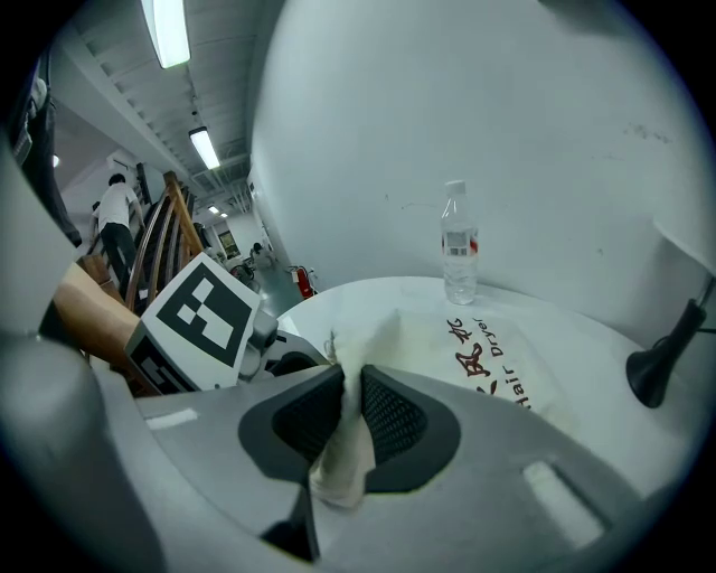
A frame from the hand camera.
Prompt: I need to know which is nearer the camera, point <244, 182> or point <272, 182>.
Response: point <272, 182>

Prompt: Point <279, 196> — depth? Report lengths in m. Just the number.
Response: 1.49

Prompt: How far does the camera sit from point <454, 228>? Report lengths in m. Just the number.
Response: 0.25

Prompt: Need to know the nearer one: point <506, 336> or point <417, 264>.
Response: point <506, 336>

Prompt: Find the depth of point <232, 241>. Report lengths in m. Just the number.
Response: 3.74

